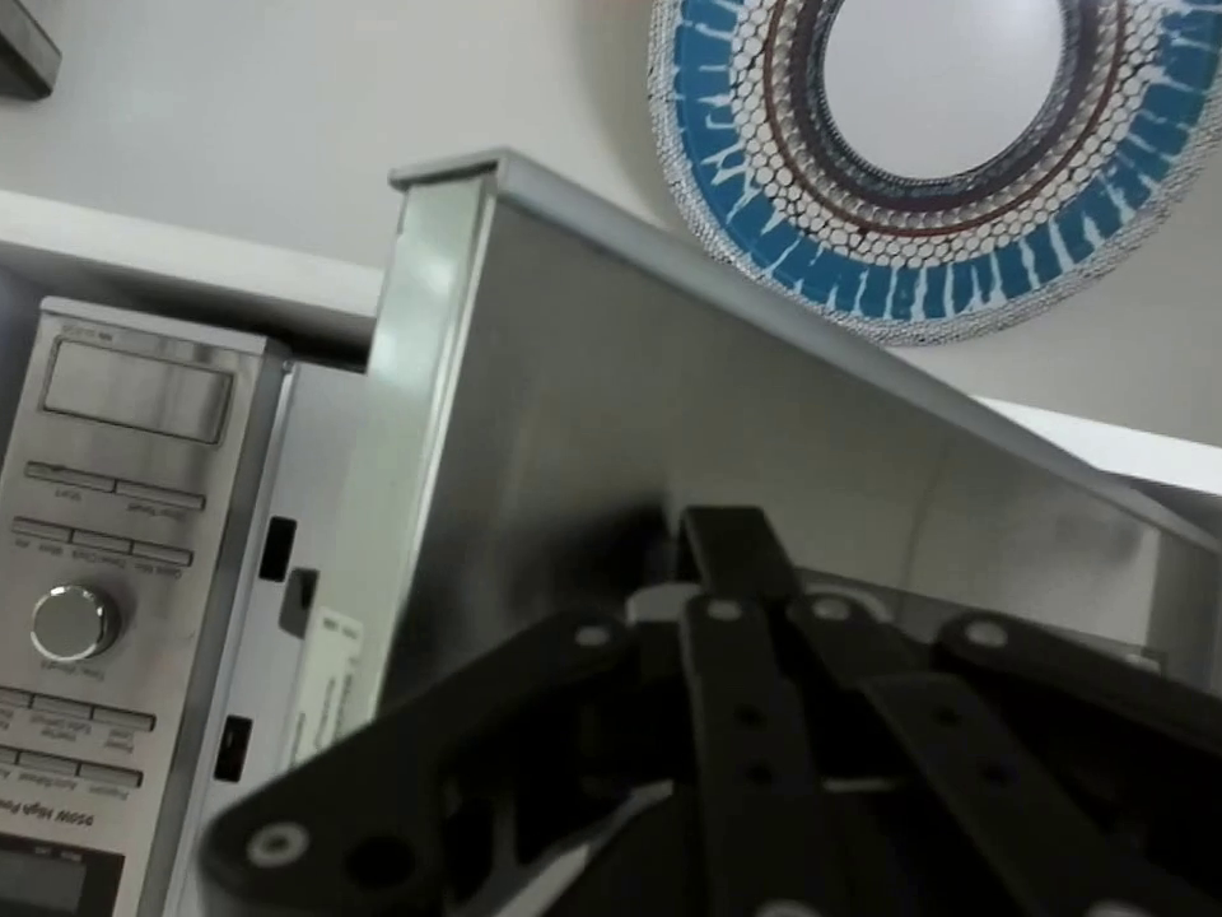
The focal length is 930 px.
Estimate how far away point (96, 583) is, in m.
0.354
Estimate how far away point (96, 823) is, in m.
0.348
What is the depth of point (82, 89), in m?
0.694
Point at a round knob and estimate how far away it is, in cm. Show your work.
Position in the image: (73, 619)
Edge pixels: (75, 585), (75, 661)
Apparent span = 661 - 585 = 76 px
Actual span: about 2.8 cm
Depth = focal length * actual span / apparent span = 930 * 2.8 / 76 = 34.3 cm
